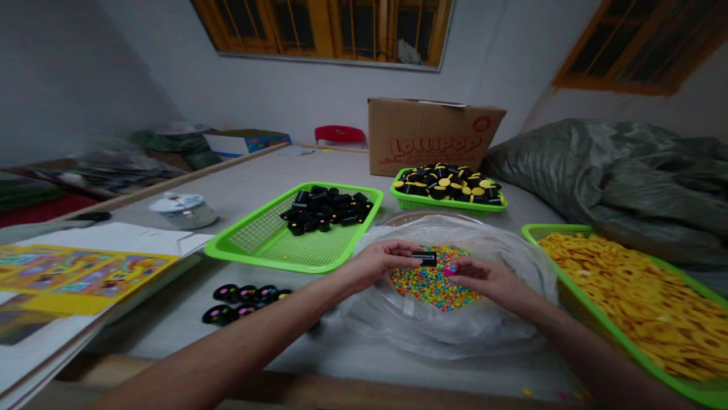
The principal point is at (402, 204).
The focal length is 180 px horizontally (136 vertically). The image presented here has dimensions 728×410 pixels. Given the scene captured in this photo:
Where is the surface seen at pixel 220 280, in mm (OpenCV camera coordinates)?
(-347, 192, 349)

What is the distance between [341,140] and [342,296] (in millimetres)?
1898

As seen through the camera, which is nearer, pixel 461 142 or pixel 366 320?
pixel 366 320

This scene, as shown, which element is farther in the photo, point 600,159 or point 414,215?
point 600,159

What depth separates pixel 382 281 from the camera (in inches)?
11.66

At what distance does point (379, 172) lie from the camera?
2.690 feet

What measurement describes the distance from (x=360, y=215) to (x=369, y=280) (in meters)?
0.302

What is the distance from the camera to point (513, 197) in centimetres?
74.7

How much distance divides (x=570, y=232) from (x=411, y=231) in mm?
426

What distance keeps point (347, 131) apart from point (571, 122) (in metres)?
1.625

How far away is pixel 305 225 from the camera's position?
1.553 ft

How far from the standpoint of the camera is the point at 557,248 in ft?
1.459

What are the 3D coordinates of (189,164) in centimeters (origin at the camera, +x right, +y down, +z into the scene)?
(-154.6, -39.7, 132.9)

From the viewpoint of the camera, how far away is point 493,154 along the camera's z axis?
0.911 meters

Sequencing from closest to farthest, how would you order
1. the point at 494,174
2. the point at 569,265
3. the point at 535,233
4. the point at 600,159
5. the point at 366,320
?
the point at 366,320 < the point at 569,265 < the point at 535,233 < the point at 600,159 < the point at 494,174

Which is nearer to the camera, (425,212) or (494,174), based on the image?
(425,212)

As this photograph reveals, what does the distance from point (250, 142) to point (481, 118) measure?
5.033ft

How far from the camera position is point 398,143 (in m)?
0.716

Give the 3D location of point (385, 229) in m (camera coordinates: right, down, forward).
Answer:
(-0.033, 0.063, 0.359)

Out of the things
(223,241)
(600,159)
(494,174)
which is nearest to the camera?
(223,241)

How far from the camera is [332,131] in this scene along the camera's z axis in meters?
1.635

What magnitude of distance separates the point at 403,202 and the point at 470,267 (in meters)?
0.326

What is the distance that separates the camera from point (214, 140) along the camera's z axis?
1299 millimetres
